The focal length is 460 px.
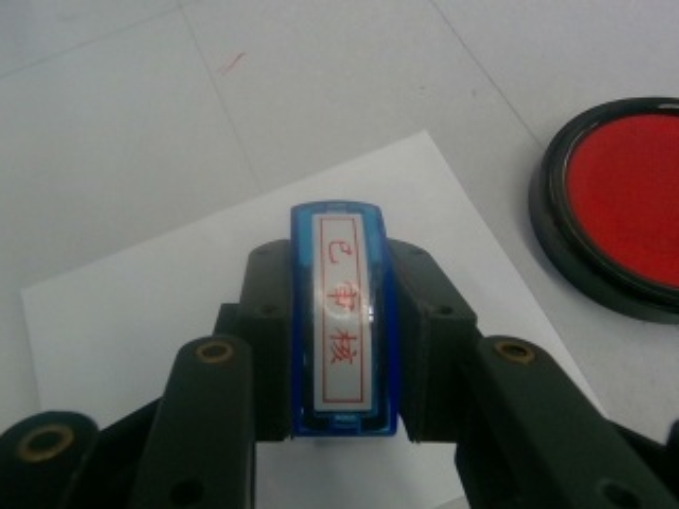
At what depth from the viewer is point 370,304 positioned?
78 mm

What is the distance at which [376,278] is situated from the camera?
0.081m

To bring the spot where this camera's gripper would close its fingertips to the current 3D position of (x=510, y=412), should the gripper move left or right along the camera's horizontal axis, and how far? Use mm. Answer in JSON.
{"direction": "right", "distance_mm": 23}

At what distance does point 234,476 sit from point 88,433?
0.85 inches

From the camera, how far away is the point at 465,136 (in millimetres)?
163

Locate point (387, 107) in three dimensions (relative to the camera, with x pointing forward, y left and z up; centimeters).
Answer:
(16.8, -1.7, 5.3)

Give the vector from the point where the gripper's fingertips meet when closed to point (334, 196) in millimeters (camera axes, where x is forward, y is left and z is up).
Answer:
(43, 0, 26)

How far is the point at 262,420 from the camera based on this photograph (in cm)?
7.3

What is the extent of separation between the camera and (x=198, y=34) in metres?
0.183

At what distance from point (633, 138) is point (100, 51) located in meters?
0.196

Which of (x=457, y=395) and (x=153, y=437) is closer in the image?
(x=153, y=437)

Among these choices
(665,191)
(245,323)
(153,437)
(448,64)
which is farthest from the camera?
(448,64)

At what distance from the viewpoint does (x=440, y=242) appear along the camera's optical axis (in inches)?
5.86

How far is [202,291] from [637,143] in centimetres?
14.0

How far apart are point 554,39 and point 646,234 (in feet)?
0.280

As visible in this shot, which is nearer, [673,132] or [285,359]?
[285,359]

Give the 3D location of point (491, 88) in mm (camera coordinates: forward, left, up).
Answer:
(170, -54, 60)

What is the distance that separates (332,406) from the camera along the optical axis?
7.7cm

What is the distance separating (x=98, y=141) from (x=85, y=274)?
5.4 cm

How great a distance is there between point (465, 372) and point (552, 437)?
19mm

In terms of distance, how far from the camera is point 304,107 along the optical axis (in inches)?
6.65

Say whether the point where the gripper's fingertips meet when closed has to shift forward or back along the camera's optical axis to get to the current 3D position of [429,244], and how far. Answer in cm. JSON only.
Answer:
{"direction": "forward", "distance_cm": 3.6}

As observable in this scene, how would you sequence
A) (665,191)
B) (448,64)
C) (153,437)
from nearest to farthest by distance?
1. (153,437)
2. (665,191)
3. (448,64)

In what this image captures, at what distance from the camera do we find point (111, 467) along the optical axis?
0.189 ft

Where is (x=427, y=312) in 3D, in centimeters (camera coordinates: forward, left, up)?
(7.4, -1.4, -0.9)

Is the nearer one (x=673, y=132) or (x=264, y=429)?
(x=264, y=429)

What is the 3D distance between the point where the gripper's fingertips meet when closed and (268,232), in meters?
0.046
